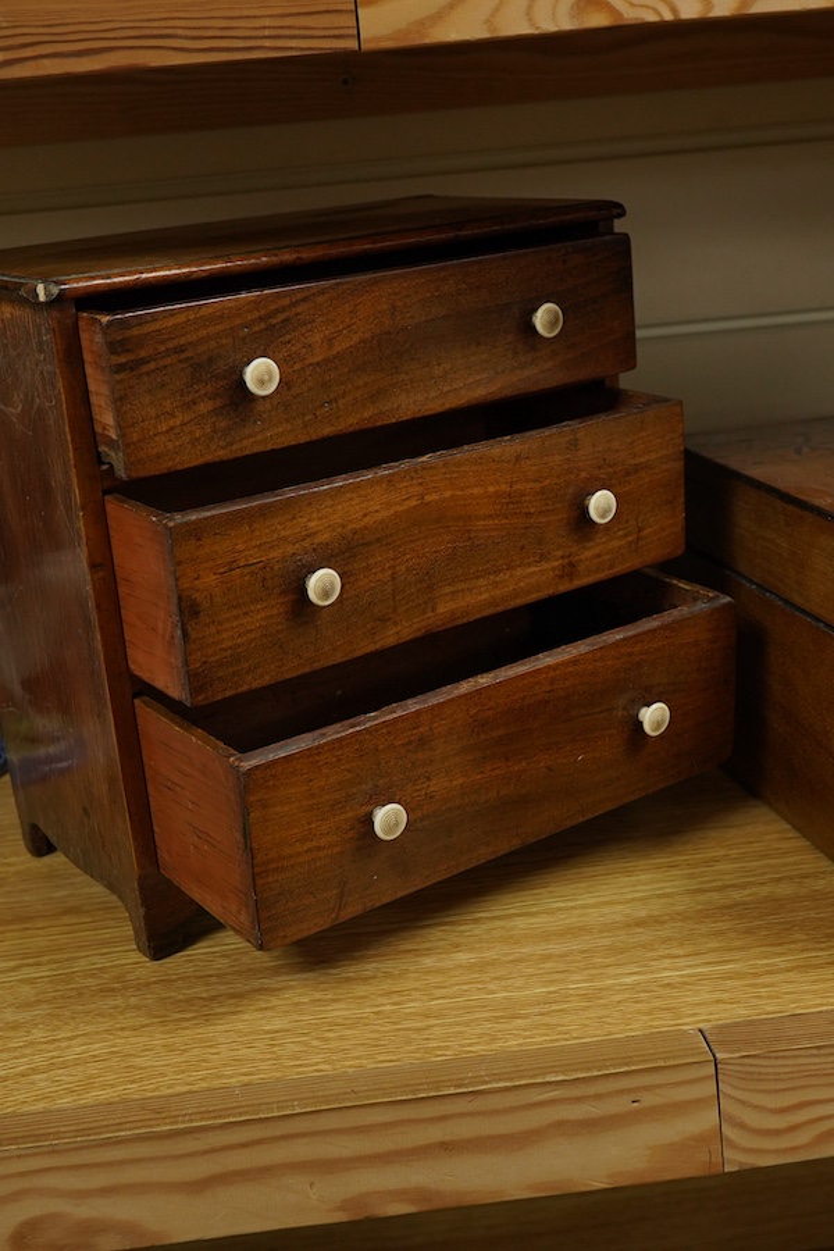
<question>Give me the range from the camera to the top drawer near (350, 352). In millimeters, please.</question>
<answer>914 mm</answer>
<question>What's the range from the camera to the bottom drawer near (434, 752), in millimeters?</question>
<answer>930 mm</answer>
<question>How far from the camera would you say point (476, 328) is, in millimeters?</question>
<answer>947 mm</answer>
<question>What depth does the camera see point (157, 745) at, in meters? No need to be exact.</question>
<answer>0.92 m</answer>
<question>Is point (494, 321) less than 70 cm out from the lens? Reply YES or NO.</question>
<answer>NO</answer>
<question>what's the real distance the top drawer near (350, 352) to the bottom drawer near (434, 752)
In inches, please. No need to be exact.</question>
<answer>7 in</answer>
